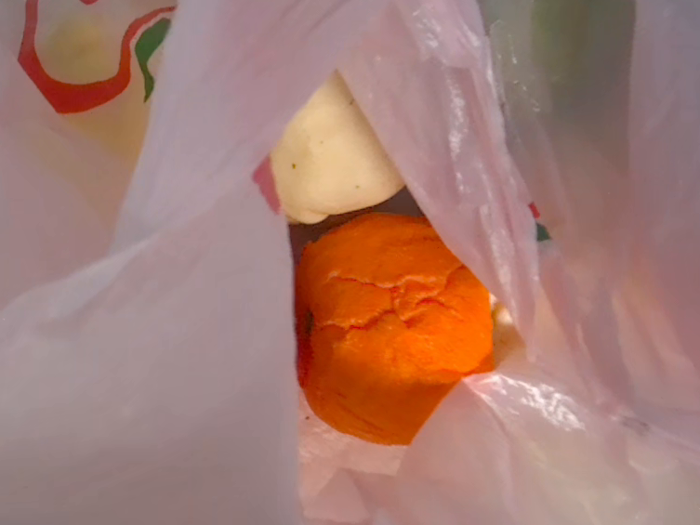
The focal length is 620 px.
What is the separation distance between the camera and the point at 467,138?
15.4 centimetres

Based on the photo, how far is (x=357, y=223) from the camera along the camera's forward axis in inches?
7.97

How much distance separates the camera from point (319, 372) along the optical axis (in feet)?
0.66

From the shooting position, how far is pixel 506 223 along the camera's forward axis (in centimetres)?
16.2

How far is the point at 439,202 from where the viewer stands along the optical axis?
0.536 feet

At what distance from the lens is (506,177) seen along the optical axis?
156 millimetres

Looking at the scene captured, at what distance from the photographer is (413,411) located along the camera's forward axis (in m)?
0.20

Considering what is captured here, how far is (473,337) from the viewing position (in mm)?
199

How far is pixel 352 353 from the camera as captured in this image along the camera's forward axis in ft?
0.65
